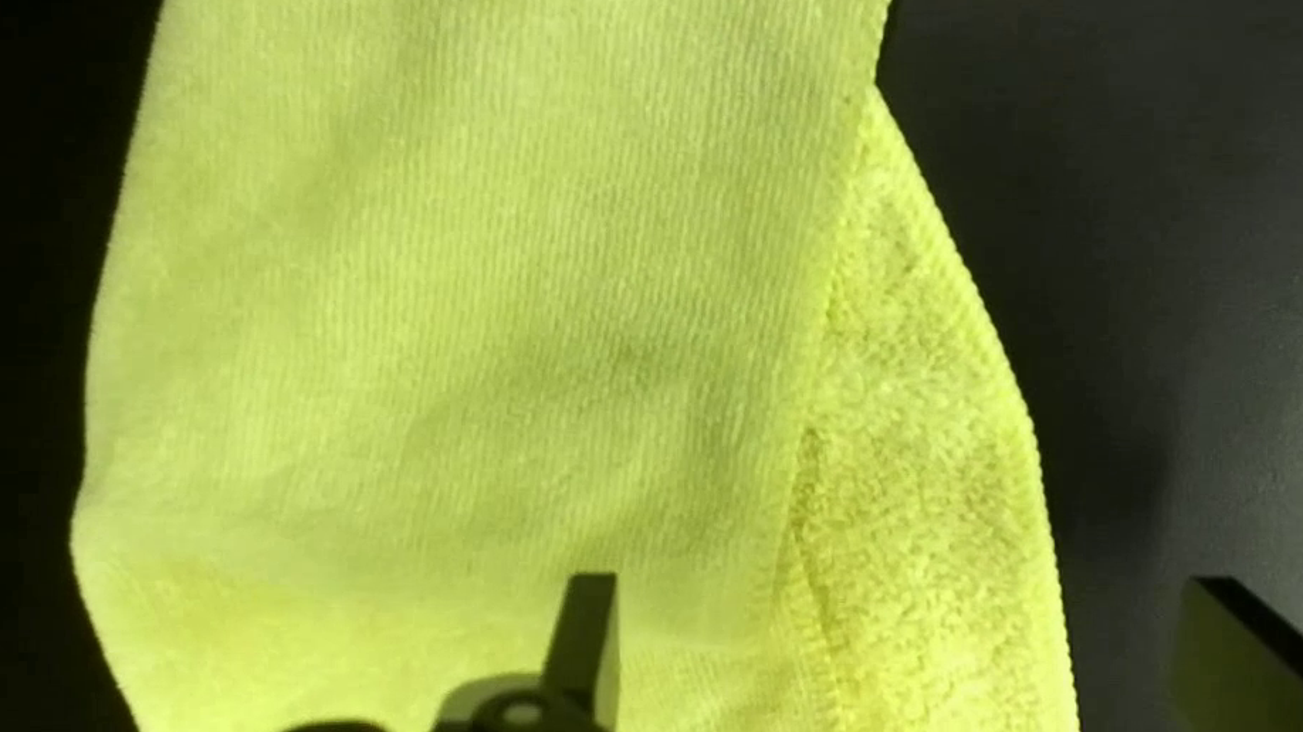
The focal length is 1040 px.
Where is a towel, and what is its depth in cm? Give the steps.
Pixel: (545, 326)
Endpoints: (86, 404), (1016, 392)
Size in pixels = √((1016 − 86)² + (404 − 392)²) = 930 px
Real size ≈ 17.6 cm
Distance from the camera = focal length × real size ÷ size in pixels = 1040 × 17.6 ÷ 930 = 19.7 cm
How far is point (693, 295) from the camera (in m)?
0.184
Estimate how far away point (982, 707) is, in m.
0.197
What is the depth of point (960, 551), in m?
0.192
